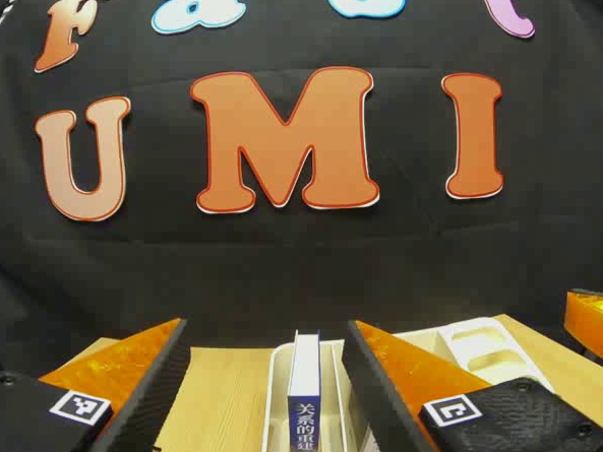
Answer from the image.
Tell me the distance from the viewpoint to pixel <305, 288>. [millimeters] No need to be exact. -> 734
For pixel <284, 51> and pixel <165, 280>, whose distance to the camera is larger? -> pixel <165, 280>
What is the direct line distance between pixel <402, 159> and pixel <305, 288>? [millimeters] No need to be exact. -> 388
Tell me how far into the scene pixel <500, 169> sits, measured from the camera. [millimeters] No need to be exact. -> 648
